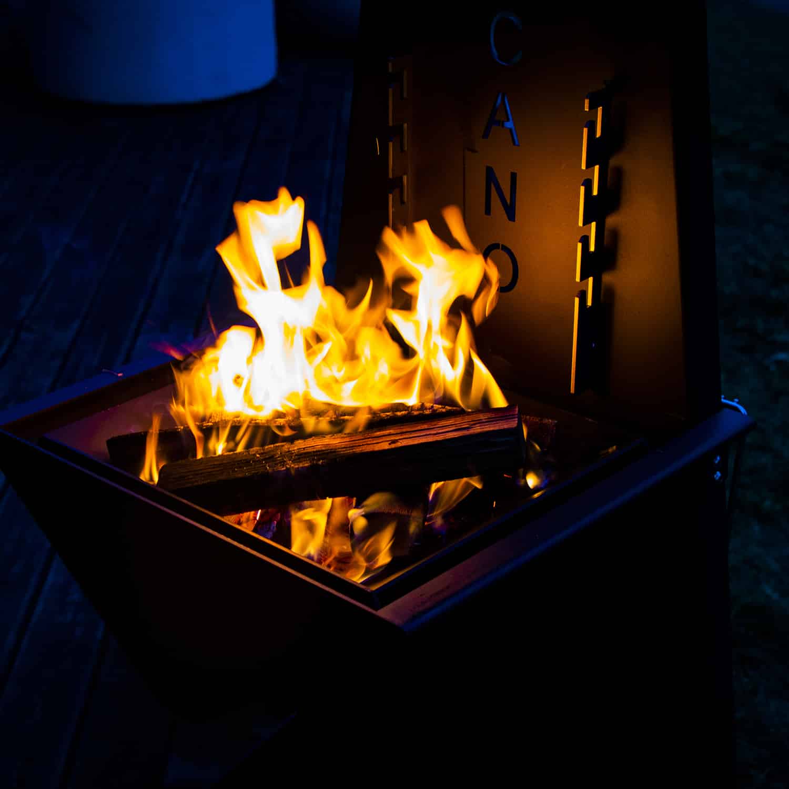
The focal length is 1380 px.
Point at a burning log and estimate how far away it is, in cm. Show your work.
Pixel: (351, 462)
Endpoints: (165, 487), (522, 437)
Apparent span = sqrt((522 - 165)**2 + (487 - 437)**2) = 360 px
Real span ~ 32.4 cm
Distance = focal length * real span / apparent span = 1380 * 32.4 / 360 = 124.2 cm
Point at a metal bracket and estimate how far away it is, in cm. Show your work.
Pixel: (591, 244)
Endpoints: (582, 391), (600, 90)
Apparent span = sqrt((600 - 582)**2 + (391 - 90)**2) = 302 px
Real span ~ 28.4 cm
Distance = focal length * real span / apparent span = 1380 * 28.4 / 302 = 129.8 cm
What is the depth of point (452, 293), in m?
1.44
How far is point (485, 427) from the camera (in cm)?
124.5
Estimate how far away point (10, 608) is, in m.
1.63
